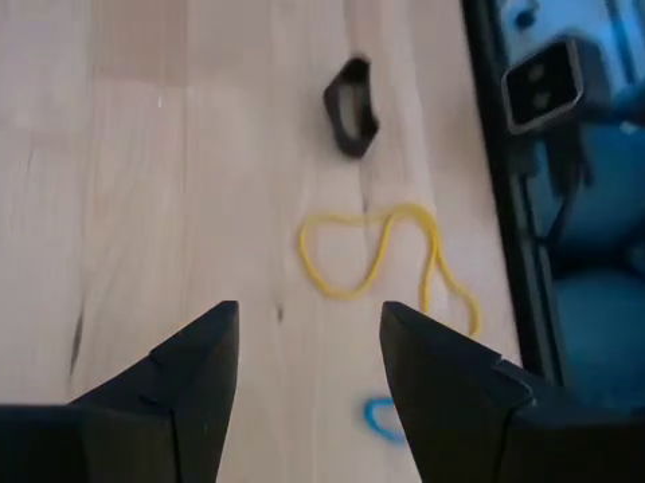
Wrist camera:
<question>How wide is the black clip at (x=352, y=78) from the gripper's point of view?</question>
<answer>23 mm</answer>
